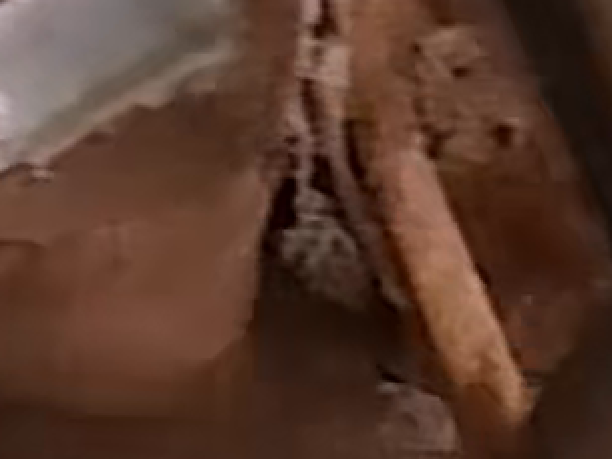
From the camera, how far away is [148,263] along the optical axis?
1.082 m

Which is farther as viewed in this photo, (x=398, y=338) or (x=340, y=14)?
(x=398, y=338)

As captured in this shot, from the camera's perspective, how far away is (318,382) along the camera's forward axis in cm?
140.3

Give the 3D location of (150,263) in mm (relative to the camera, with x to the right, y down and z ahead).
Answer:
(-108, 23, 1083)

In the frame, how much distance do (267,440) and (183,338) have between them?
14.8 cm

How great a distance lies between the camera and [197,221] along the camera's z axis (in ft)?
3.454

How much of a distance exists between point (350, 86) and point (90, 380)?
0.367 m

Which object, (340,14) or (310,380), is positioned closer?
(340,14)

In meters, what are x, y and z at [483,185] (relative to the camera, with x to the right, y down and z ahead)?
(0.166, -0.041, 1.471)

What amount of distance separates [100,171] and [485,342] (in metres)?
0.351

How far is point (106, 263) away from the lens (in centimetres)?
106.0

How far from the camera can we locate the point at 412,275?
1.226 m

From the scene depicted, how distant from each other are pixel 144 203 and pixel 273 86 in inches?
4.60

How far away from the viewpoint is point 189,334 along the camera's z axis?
1.313 meters

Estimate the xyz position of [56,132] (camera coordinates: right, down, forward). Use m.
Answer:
(-0.161, -0.063, 1.008)

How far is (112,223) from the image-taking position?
1.037 meters

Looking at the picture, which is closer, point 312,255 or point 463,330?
point 463,330

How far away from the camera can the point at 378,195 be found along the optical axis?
1.265m

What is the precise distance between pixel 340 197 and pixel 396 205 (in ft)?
0.234

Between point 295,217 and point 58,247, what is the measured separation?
320 mm

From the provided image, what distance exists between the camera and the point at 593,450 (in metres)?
0.897
